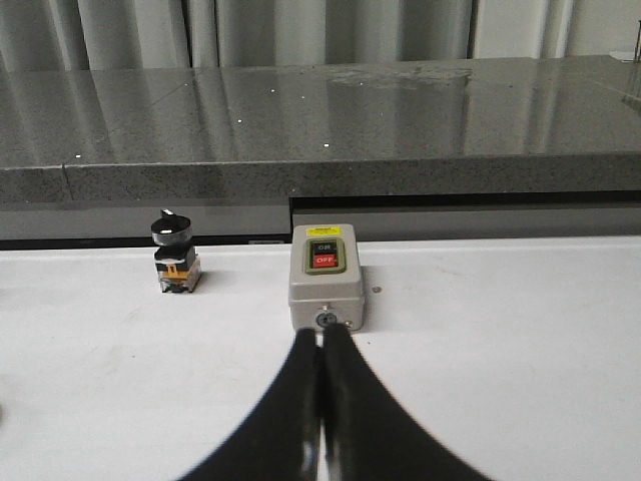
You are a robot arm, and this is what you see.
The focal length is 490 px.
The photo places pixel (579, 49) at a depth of 42.3 inches.
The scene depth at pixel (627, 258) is 19.5 inches.
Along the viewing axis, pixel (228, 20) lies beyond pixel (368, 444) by 37.7 inches.
